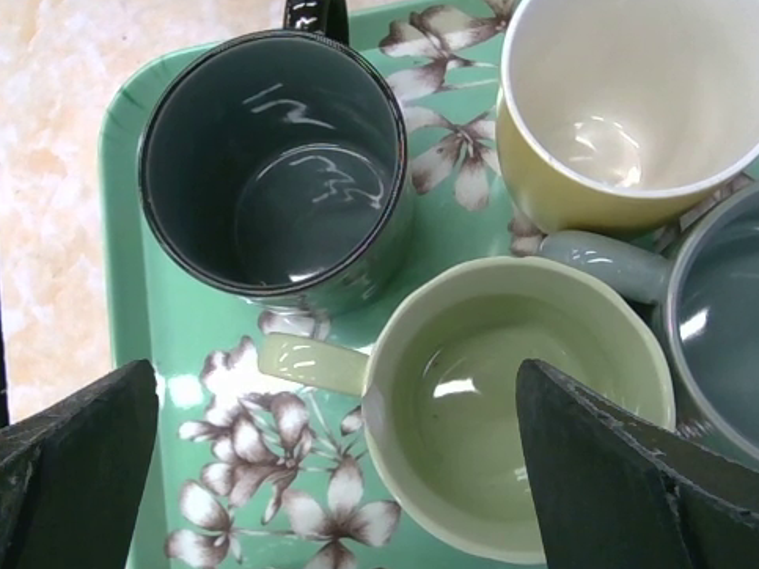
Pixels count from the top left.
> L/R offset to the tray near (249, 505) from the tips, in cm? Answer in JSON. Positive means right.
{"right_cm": -4.0}
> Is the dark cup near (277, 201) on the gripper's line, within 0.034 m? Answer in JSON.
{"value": false}
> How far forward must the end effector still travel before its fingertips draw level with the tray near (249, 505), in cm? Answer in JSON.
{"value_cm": 3.4}
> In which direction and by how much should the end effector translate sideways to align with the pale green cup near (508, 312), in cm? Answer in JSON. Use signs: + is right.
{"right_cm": 6.1}
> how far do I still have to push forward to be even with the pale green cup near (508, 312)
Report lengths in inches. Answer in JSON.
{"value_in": 2.9}
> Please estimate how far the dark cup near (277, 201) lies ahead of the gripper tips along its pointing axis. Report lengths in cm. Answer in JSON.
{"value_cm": 14.0}
